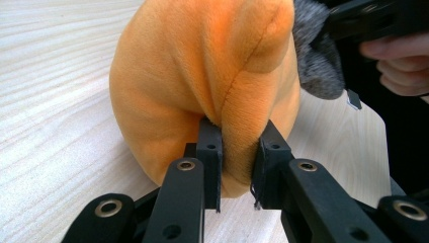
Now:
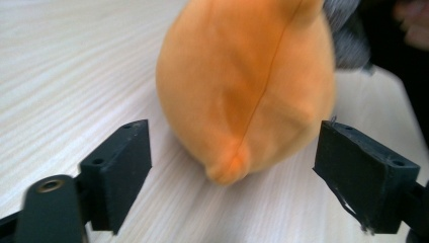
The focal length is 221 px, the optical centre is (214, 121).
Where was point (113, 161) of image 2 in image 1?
on the gripper
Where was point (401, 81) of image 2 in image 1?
[385, 122]
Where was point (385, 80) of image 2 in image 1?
[370, 118]
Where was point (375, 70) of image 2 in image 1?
[363, 106]
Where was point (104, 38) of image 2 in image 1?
[89, 15]
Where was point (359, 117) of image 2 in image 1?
[333, 150]
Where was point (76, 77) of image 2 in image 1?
[42, 48]
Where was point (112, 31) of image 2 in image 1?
[100, 10]
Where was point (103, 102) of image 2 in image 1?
[63, 80]
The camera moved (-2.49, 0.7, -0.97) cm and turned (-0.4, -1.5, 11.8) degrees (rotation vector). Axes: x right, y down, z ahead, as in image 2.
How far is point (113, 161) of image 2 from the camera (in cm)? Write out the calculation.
Same point in image 1: it moves with the camera, so can't triangulate
Depth by eye ≈ 6.6 cm
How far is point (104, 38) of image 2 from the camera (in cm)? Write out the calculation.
Same point in image 1: (89, 15)
Lens distortion: small
Without the rotation = (89, 15) rotated by (0.4, 1.5, -11.8) degrees = (77, 42)
Disparity in x = 77 − 104 = -27 px
Pixels from centre = 77 − 214 = -137 px
Depth = (focal length × move right − pixels from centre × move ahead) / disparity = (221 × (-2.49) − (-137) × (-0.97)) / (-27) = (-550.29 − 132.89) / (-27) = -683.18 / (-27) = 25.3 cm
